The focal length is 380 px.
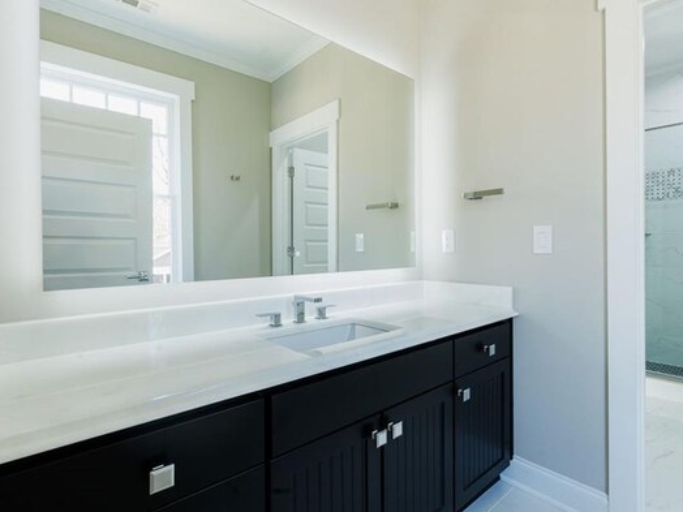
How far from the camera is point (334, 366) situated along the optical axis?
102 centimetres

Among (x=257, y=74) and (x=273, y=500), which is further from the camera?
(x=257, y=74)

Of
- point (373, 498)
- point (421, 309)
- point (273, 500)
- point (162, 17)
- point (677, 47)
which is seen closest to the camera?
point (273, 500)

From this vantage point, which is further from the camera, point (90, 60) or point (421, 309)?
point (421, 309)

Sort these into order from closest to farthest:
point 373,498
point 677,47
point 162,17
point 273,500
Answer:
point 273,500 → point 373,498 → point 162,17 → point 677,47

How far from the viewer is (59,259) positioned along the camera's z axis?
3.77 feet

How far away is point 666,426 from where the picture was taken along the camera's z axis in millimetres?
2258

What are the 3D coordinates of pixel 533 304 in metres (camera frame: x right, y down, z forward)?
(0.88, 0.22, 1.68)

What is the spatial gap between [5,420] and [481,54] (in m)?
2.14

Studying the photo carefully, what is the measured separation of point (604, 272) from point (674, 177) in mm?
2341

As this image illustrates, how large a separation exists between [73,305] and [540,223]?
1759 millimetres

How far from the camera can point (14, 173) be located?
1085 millimetres

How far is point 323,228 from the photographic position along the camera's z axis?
178 centimetres

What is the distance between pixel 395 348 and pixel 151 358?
26.9 inches

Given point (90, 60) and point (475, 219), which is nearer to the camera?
point (90, 60)

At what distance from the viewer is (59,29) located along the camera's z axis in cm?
114

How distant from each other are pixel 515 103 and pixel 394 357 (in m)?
1.32

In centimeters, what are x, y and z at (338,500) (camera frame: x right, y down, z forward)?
(-1, 67, 104)

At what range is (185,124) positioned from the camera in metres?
1.38

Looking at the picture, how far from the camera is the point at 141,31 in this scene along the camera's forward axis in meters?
1.28

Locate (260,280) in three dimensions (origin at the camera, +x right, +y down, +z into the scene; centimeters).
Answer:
(-32, 10, 156)

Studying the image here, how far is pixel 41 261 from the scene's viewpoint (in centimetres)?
112

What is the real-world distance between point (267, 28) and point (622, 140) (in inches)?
57.4
